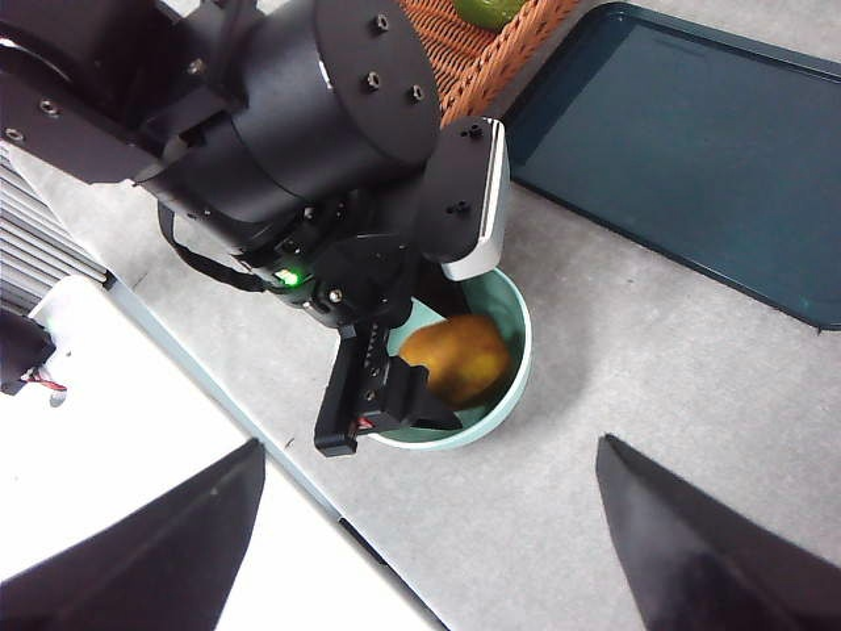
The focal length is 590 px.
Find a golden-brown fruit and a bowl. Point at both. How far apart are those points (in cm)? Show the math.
Golden-brown fruit: at (463, 351), depth ≈ 32.7 cm
Bowl: at (492, 295), depth ≈ 34.8 cm
Gap across the image ≈ 3.7 cm
Depth gap = 34.8 - 32.7 = 2.1 cm
Total distance = sqrt(gap across the image^2 + depth gap^2) = sqrt(3.7^2 + 2.1^2) = 4.3 cm
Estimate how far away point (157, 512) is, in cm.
9.1
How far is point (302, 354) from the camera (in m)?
0.428
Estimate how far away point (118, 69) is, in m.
0.171
